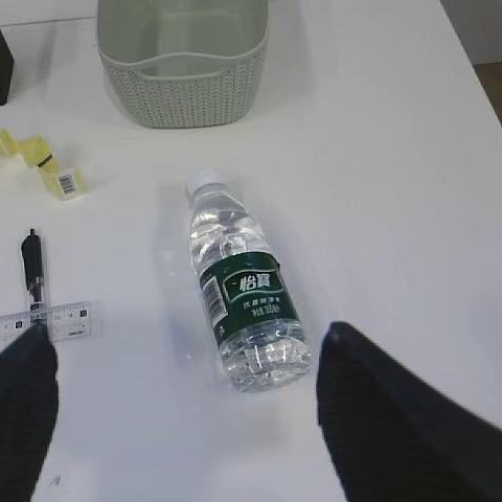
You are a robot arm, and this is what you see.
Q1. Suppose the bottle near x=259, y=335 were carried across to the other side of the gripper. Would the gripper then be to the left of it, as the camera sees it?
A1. No

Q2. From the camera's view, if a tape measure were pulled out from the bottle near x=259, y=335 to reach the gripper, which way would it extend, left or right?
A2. Left

